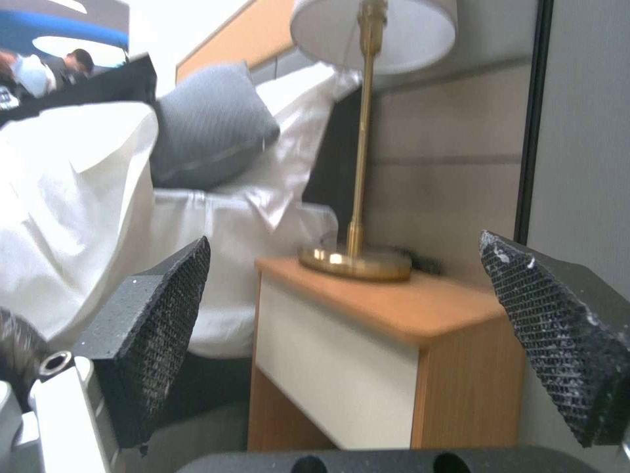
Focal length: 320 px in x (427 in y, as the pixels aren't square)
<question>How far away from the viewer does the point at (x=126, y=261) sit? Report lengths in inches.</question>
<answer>18.5</answer>
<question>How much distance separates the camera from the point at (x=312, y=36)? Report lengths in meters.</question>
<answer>0.590</answer>
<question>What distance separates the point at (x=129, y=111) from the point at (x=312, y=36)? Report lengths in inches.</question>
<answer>13.0</answer>
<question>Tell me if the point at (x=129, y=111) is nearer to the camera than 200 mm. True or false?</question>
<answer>False.</answer>
